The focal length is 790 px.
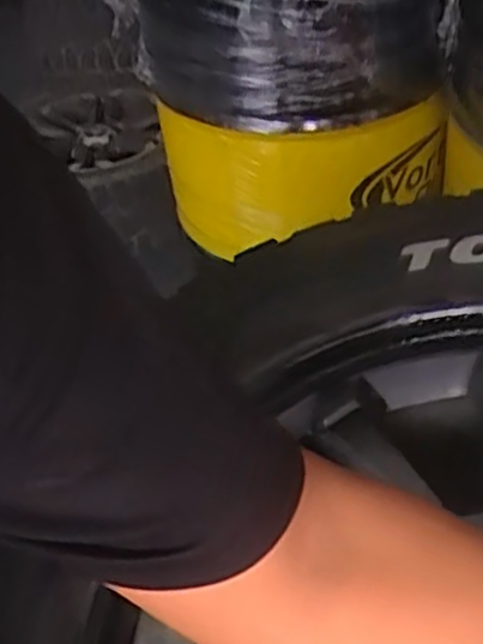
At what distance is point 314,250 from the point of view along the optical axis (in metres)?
0.642

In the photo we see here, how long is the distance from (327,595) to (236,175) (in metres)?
1.195

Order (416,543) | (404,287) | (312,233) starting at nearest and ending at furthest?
(416,543) < (404,287) < (312,233)

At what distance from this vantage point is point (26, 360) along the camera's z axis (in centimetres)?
22.8

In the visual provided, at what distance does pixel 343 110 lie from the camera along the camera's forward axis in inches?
52.49

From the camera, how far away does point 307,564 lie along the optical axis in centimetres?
29.1

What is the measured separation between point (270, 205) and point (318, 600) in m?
1.225

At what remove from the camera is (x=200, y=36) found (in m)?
1.321

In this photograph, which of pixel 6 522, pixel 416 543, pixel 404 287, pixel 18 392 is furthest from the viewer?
pixel 404 287

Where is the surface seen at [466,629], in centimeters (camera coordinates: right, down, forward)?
(8.9, 12.1, 29.9)

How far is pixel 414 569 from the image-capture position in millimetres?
301

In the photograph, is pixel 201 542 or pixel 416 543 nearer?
pixel 201 542

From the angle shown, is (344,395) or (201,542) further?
(344,395)

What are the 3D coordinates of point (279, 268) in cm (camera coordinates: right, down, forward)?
(3.2, -4.3, 64.3)

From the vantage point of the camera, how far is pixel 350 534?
0.300m

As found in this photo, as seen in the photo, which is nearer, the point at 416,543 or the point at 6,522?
the point at 6,522

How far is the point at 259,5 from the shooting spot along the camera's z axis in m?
1.221

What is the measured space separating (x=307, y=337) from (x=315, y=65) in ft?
2.592

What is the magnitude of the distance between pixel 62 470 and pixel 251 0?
110.7cm

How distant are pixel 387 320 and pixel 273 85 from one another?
821mm

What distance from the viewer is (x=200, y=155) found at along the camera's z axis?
57.62 inches

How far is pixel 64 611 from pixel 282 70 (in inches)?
40.16

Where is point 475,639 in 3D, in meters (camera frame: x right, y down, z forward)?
(0.092, 0.125, 0.298)
